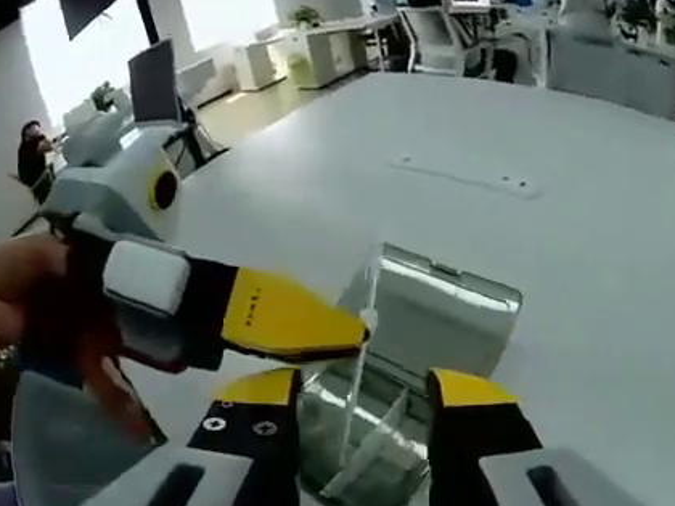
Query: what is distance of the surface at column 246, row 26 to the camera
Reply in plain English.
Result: It's roughly 159.1 in from the lens.
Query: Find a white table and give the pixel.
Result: column 600, row 248
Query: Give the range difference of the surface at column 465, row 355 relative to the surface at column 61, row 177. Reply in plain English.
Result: By about 5.4 in.
